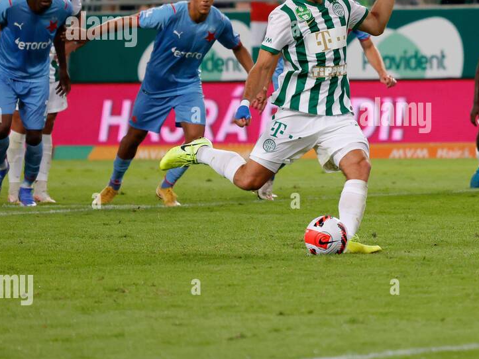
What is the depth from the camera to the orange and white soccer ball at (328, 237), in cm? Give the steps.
Edges: (303, 236), (347, 236)
True span across the line of sight: about 31.8 cm
Apparent span = 347 - 303 = 44 px
Focal length: about 1300 px
Distance from the camera = focal length * true span / apparent span = 1300 * 31.8 / 44 = 939.5 cm
